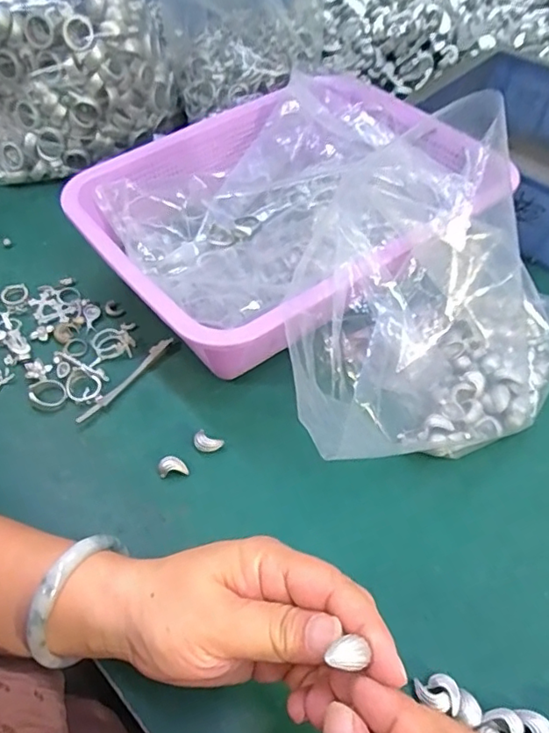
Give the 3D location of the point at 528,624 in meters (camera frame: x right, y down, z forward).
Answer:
(0.140, 0.148, 0.317)

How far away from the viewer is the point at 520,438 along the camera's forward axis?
39.8 centimetres

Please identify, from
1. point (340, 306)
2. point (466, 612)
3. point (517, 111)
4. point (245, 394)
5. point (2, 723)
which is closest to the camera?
point (2, 723)

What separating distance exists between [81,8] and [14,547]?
0.449 meters

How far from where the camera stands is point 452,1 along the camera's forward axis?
74.5 cm

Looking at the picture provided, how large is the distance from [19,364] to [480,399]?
0.336 metres

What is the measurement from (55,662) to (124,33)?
499mm

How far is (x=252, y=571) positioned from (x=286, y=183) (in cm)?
35.7

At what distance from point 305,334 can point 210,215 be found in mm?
200

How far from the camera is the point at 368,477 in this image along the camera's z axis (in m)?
0.373

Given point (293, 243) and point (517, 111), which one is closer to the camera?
point (293, 243)

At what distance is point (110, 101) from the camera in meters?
0.523

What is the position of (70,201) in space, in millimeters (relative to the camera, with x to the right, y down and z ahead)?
(-156, -120, 418)

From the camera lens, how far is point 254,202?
0.491 meters

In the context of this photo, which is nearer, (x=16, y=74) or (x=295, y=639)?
(x=295, y=639)

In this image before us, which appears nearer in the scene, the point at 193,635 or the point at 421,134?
the point at 193,635

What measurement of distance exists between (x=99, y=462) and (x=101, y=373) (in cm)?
7.6

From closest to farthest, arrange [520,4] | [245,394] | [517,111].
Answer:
[245,394] < [517,111] < [520,4]

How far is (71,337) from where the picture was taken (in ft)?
1.428

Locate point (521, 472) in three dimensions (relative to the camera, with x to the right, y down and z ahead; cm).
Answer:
(15.8, 7.4, 38.1)

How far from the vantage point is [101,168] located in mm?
447

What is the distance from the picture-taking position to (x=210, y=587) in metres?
0.217

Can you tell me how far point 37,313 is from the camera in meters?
0.448
